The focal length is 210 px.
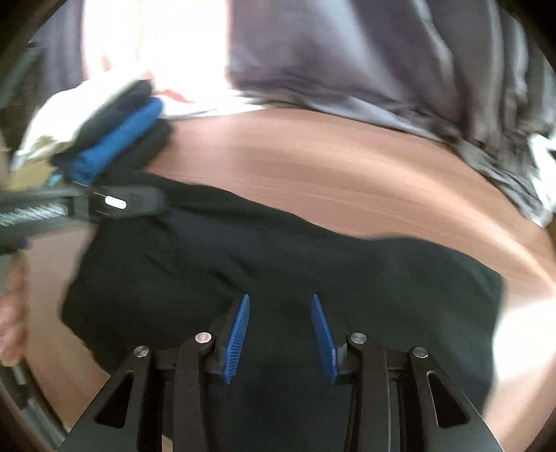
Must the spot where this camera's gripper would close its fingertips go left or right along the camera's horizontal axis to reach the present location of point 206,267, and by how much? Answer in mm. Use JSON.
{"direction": "left", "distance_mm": 53}

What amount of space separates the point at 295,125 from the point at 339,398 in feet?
1.207

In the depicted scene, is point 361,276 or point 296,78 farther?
point 296,78

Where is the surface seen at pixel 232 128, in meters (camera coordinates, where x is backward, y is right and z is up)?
(-0.335, -0.083, 0.195)

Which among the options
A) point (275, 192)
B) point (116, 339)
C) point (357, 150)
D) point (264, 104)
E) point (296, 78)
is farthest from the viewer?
point (264, 104)

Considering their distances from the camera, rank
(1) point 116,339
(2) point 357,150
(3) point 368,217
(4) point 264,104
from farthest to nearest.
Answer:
(4) point 264,104, (2) point 357,150, (3) point 368,217, (1) point 116,339

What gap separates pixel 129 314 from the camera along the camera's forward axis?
4.96 inches

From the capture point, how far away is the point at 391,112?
0.336 meters

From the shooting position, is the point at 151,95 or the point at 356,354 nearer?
the point at 356,354

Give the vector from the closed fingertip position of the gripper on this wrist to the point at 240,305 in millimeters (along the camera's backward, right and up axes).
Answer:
(28, -20, 4)

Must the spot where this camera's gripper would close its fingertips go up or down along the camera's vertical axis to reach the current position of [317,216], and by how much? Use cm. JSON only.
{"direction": "up", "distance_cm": 5.7}

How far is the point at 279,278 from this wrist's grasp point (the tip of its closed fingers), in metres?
0.017

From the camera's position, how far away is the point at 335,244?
0.156m

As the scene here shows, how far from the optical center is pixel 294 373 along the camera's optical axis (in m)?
0.106

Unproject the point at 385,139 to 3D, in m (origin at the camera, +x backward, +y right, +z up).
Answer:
(-0.307, 0.181, 0.171)

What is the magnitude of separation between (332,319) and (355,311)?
4.3 cm

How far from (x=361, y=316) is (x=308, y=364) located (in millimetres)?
44

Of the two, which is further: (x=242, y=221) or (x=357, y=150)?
(x=357, y=150)

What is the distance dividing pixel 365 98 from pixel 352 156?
0.204 meters

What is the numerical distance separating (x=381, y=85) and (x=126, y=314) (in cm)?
50.8

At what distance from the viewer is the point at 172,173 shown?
0.254 meters

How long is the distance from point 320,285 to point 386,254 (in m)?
0.058

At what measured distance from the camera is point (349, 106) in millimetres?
349

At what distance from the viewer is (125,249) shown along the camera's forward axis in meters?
0.158

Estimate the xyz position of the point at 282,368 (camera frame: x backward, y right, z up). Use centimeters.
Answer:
(-10.9, 0.2, -7.4)

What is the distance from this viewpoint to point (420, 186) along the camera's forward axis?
0.741ft

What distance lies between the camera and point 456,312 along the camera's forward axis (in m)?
0.117
